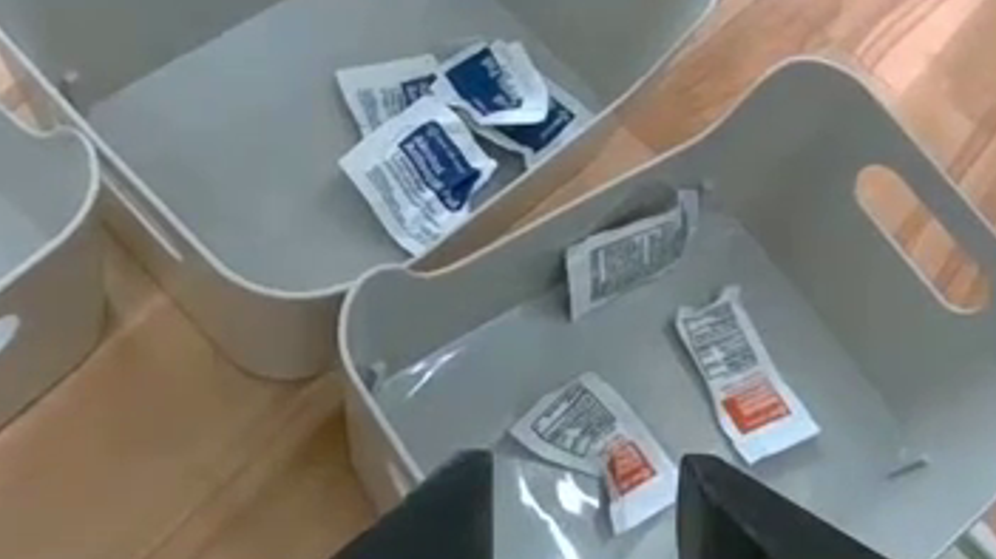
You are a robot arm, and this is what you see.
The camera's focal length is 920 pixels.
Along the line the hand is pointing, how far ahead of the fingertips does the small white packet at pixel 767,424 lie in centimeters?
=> 19.6 centimeters
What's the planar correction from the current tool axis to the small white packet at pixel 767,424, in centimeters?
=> 8.3 centimeters to the right; 8.0 centimeters down
